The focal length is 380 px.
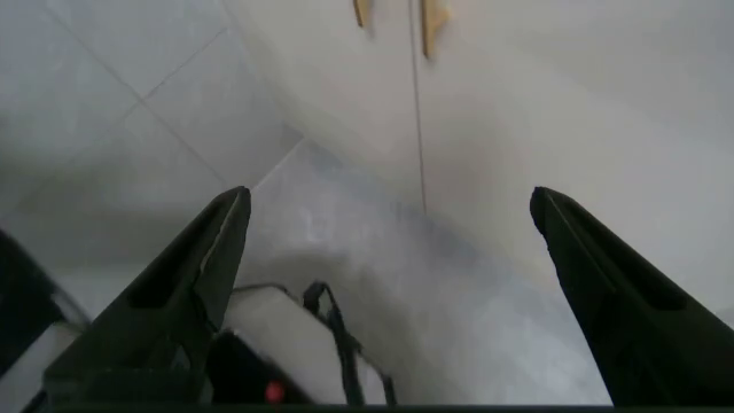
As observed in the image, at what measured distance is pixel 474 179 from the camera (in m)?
0.558

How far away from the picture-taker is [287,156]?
40.52 inches

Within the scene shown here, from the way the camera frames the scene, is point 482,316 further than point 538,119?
Yes

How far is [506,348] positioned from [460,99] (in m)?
0.533

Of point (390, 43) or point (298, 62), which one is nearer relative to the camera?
point (390, 43)

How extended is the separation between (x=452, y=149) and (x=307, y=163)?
55.8 cm

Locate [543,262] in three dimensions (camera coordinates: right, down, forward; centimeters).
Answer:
(29.6, 9.5, 62.6)

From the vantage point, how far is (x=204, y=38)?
68.2cm

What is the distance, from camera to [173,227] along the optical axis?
86.7 centimetres

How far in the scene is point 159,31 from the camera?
61.9 centimetres

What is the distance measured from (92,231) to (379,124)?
587 millimetres

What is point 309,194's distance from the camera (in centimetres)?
97.0

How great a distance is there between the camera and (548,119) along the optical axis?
372mm

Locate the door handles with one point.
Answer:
(429, 23)

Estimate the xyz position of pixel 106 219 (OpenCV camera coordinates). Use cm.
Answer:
(-50.7, 2.7, 72.7)

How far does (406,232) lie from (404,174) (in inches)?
8.34

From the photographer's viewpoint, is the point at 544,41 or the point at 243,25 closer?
the point at 544,41

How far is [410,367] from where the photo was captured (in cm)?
75.9
